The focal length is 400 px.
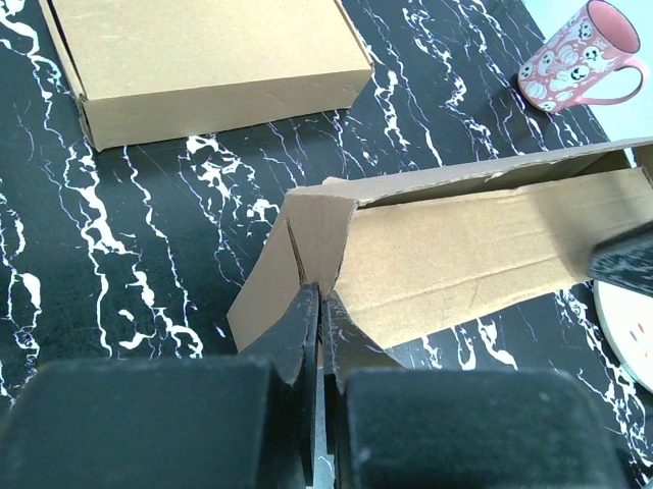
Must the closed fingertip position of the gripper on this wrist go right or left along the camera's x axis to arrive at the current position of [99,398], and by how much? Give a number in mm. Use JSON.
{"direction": "left", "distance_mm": 17}

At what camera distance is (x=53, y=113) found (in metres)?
0.325

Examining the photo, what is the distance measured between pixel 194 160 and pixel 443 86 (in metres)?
0.341

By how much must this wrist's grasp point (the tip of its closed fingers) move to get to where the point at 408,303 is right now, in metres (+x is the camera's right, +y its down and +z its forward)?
(0.036, 0.004, 0.019)

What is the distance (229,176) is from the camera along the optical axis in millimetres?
360

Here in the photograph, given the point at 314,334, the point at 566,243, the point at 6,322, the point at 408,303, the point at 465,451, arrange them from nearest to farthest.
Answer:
the point at 465,451, the point at 314,334, the point at 408,303, the point at 566,243, the point at 6,322

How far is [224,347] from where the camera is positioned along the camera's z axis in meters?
0.306

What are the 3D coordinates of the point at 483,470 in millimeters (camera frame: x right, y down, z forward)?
(11, 16, 29)

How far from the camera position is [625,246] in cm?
18.9

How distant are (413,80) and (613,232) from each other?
344mm

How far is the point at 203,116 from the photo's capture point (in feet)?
1.130

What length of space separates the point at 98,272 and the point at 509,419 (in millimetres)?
322

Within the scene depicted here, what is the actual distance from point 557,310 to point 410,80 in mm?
324

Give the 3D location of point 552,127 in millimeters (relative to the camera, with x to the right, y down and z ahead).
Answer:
(324, -174, 569)

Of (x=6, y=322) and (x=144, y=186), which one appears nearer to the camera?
(x=6, y=322)

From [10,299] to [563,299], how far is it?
0.522 m

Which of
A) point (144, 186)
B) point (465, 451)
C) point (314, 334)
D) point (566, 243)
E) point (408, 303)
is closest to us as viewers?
point (465, 451)

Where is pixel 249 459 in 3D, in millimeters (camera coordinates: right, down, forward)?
(-7, 18, 33)

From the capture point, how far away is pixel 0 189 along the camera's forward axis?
291 mm

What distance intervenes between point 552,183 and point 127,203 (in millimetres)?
306

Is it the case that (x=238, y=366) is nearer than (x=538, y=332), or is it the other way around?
(x=238, y=366)

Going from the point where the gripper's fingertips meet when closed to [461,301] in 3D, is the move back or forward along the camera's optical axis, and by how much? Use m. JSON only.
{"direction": "forward", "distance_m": 0.027}

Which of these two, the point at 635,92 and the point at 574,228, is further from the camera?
the point at 635,92

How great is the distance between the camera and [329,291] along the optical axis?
135mm

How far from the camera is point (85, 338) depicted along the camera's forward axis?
0.276m

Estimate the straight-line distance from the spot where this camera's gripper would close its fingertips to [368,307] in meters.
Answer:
0.023

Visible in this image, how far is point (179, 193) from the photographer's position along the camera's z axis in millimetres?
338
